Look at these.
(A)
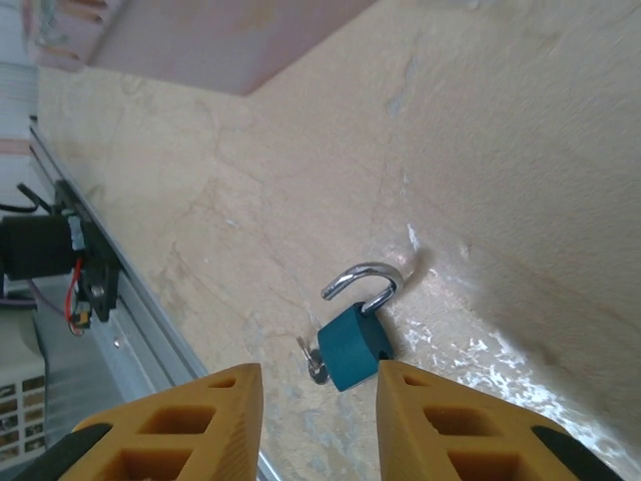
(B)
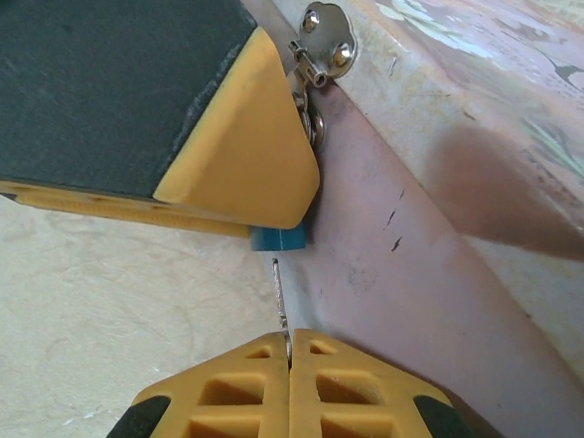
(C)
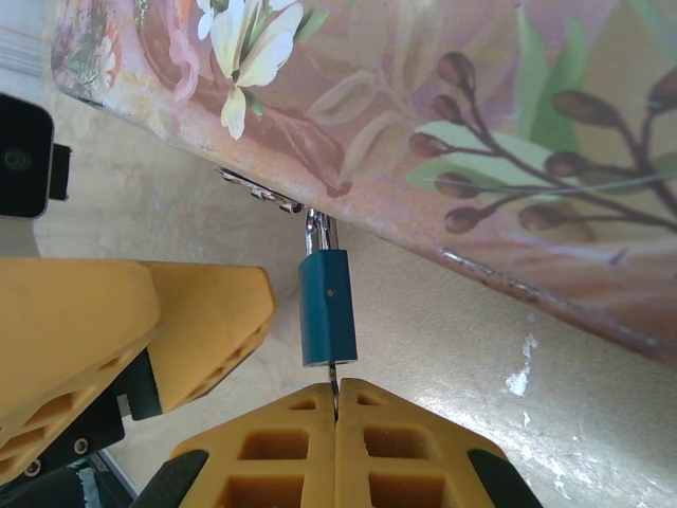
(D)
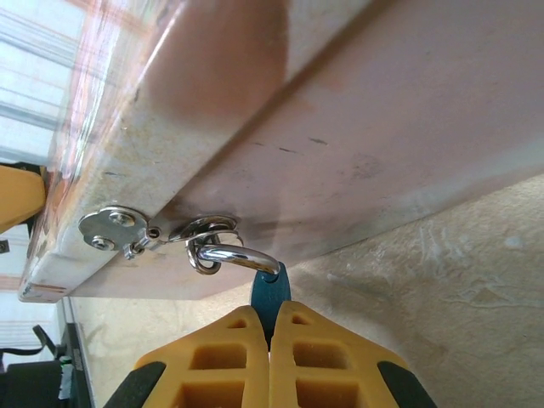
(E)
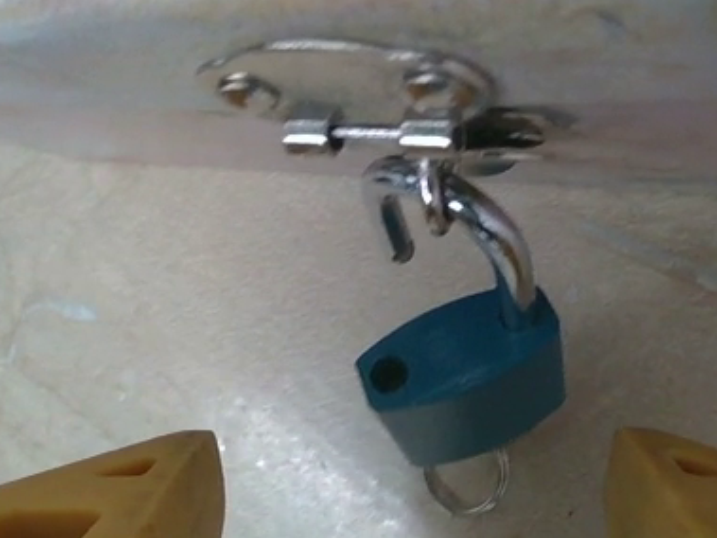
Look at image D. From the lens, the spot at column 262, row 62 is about 45 mm away.
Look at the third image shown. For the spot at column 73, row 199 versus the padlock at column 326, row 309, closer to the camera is the padlock at column 326, row 309.
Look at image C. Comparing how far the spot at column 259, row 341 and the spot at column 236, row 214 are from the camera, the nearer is the spot at column 259, row 341.
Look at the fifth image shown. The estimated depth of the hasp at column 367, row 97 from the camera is 56 mm.
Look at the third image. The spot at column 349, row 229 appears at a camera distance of 168 mm.
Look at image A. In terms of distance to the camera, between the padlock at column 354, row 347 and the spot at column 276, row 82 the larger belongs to the spot at column 276, row 82.
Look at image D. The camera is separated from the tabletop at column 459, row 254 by 87 mm.
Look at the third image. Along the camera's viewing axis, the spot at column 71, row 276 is 83 mm out.
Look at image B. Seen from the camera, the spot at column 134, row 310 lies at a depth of 217 mm.
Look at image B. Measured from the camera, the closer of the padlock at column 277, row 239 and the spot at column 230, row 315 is the padlock at column 277, row 239.
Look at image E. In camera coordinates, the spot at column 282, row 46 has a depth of 50 mm.
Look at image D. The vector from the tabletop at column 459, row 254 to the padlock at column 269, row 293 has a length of 52 mm.
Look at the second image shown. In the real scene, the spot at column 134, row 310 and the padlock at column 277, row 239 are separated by 151 mm, point to point.
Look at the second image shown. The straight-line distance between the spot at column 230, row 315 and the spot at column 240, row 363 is 137 mm.
